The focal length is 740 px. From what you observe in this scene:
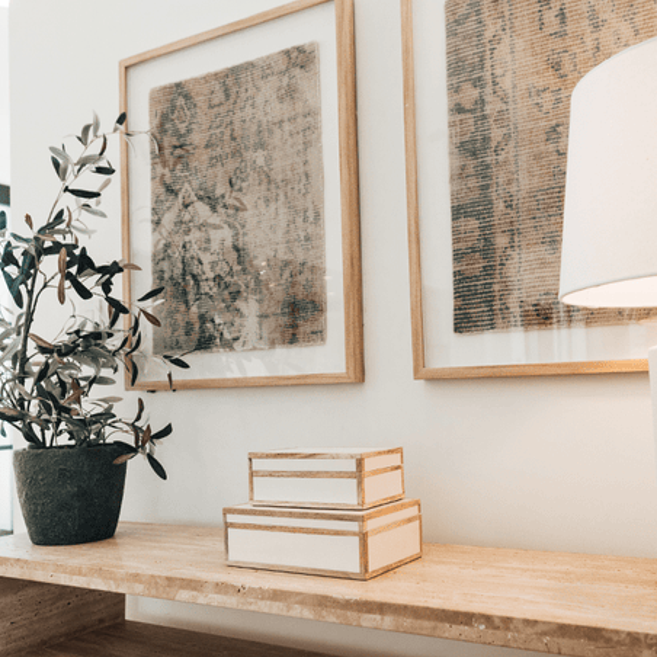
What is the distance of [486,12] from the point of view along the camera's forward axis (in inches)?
49.8

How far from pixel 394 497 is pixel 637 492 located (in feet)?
1.23

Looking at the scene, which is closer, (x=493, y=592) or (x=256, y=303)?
(x=493, y=592)

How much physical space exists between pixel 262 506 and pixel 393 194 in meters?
0.62

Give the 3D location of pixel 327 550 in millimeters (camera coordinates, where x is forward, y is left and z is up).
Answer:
(1014, 0, -309)

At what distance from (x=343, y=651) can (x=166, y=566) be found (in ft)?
1.33

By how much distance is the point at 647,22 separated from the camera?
3.65 feet

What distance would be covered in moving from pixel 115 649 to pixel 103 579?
0.34 meters

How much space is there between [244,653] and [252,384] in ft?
1.65

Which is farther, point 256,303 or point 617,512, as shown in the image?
point 256,303

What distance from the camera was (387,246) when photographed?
1.36m

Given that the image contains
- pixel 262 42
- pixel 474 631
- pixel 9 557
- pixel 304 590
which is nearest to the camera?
pixel 474 631

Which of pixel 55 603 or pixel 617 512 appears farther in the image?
pixel 55 603

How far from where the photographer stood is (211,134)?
1.57 metres

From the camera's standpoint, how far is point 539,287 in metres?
1.18

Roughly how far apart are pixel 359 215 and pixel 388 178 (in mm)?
88

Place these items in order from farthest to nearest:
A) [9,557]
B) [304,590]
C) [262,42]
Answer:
1. [262,42]
2. [9,557]
3. [304,590]

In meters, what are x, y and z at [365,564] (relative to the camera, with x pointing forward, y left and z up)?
(0.98, -0.05, -0.32)

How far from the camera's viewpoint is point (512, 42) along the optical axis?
1.23 m

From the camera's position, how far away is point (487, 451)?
1238mm

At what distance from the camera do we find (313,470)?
1.07m

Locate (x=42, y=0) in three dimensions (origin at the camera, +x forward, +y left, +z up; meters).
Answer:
(1.90, 0.69, 0.80)

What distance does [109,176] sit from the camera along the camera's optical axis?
5.69ft
